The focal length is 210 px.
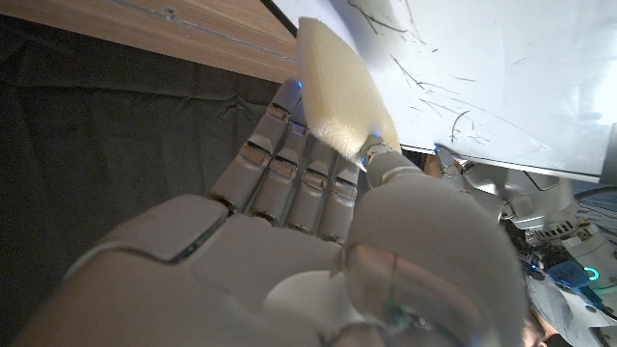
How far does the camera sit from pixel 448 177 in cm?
28.7

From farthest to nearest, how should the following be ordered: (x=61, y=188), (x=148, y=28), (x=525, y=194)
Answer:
(x=61, y=188) → (x=148, y=28) → (x=525, y=194)

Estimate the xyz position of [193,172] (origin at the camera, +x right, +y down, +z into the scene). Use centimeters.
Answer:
(-33.2, -2.3, 59.8)

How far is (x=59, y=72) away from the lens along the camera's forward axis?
16.25 inches

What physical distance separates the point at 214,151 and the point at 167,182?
0.140 m

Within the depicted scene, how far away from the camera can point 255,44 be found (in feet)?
1.152

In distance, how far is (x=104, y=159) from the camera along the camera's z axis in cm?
48.1

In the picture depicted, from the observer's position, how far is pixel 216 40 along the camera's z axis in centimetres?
35.0

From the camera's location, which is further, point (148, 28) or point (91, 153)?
point (91, 153)

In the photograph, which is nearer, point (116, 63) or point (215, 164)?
point (116, 63)

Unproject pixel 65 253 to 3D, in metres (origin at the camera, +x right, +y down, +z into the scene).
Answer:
(-0.555, 0.151, 0.481)

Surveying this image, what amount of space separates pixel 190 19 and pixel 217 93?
1.041 ft

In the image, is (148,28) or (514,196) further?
(148,28)

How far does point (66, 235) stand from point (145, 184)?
175 mm

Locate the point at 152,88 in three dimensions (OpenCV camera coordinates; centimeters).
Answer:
(-37.4, -20.1, 50.1)

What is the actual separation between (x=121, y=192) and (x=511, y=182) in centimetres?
75.2

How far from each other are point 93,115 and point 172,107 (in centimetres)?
14.6

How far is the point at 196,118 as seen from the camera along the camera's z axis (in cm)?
57.0

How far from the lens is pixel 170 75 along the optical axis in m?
0.515

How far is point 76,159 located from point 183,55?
30.6 centimetres

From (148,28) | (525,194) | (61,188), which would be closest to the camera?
(525,194)

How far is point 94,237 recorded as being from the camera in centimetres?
50.5

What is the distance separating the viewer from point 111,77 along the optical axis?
457 mm
